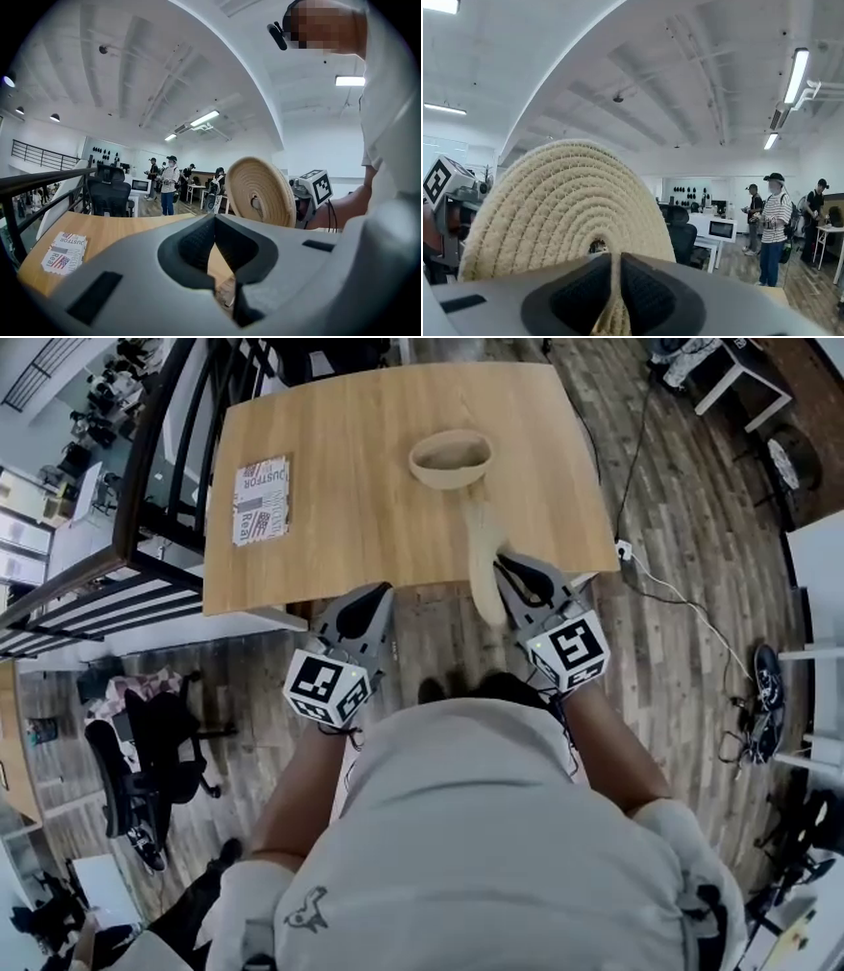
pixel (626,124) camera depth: 16.3 ft
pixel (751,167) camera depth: 15.4 ft
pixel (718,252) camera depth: 7.1 ft
